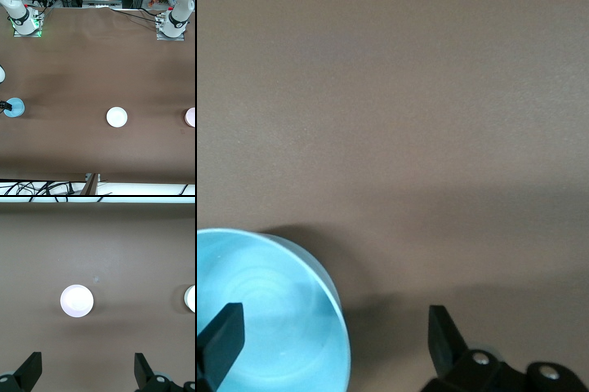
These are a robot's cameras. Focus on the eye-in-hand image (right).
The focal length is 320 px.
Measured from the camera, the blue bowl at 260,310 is nineteen centimetres away.
